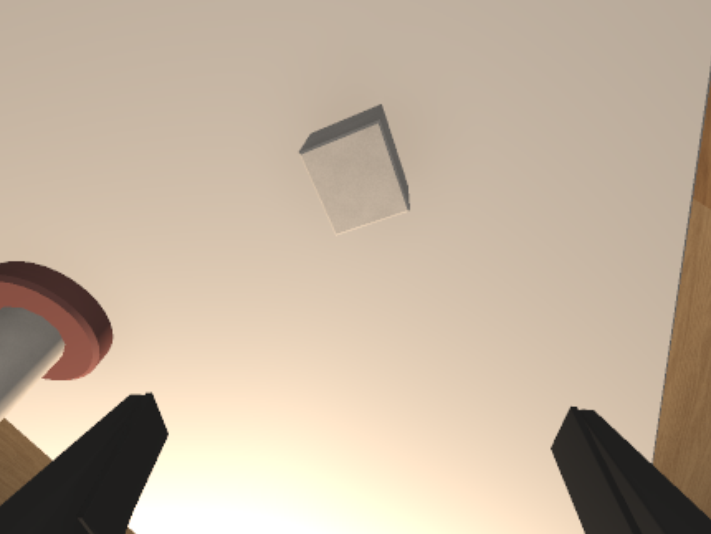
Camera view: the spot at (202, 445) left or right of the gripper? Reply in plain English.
Should be left.
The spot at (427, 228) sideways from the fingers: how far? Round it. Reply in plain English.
About 0.04 meters to the right, I think.
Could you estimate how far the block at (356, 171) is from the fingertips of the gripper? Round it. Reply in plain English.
Something like 0.12 meters.
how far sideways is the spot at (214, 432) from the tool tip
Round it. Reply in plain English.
It comes to 0.12 meters to the left.
